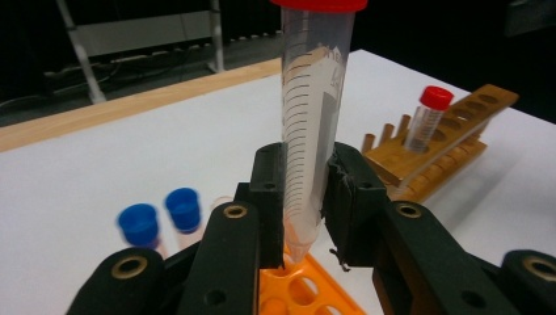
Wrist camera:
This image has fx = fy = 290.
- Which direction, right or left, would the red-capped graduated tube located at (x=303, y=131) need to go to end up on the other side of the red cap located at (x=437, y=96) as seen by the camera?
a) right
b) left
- a) right
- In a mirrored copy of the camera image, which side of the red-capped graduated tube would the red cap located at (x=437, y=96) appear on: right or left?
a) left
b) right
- a) left
